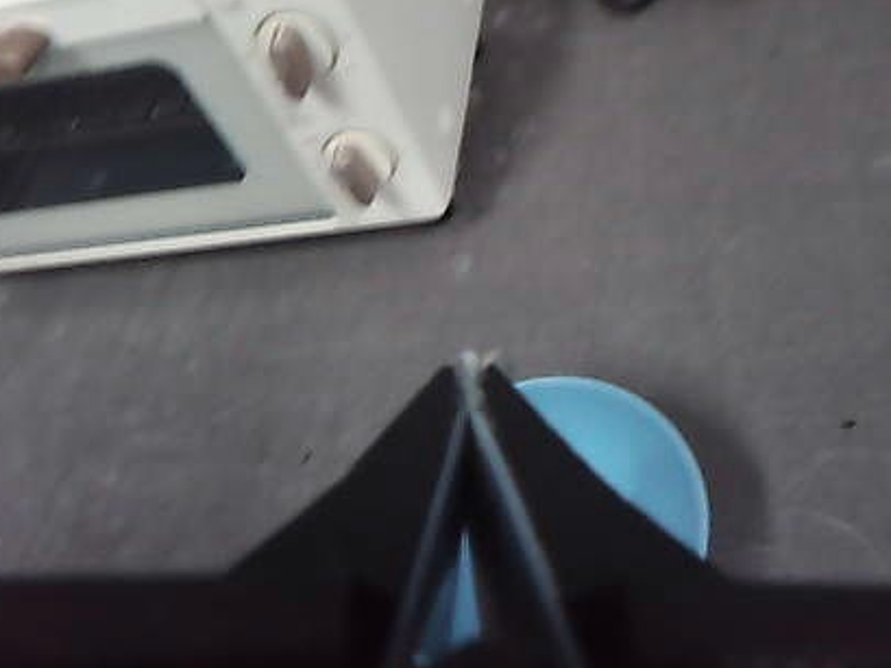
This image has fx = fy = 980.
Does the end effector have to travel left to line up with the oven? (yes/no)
Yes.
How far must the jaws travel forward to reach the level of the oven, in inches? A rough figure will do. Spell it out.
Thirteen inches.
